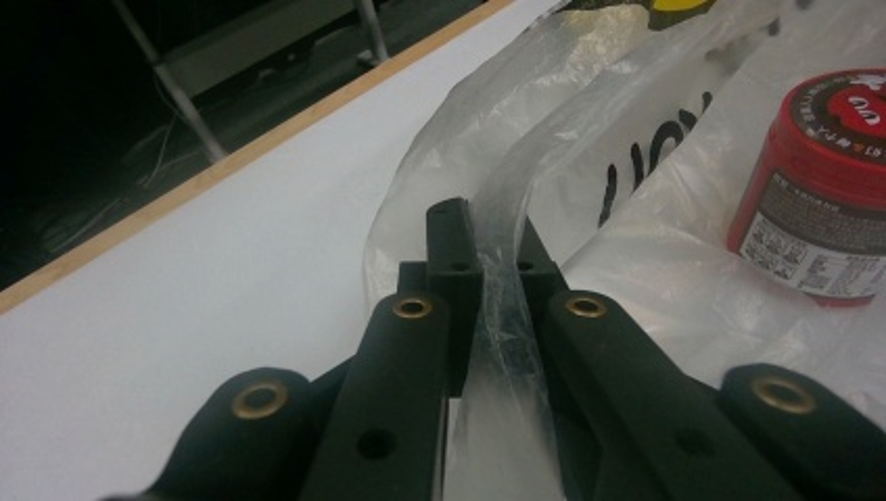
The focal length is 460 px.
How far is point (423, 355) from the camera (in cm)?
6.6
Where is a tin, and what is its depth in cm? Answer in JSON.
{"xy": [826, 197], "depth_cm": 15.7}
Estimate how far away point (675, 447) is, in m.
0.050
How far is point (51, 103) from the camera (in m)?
1.385
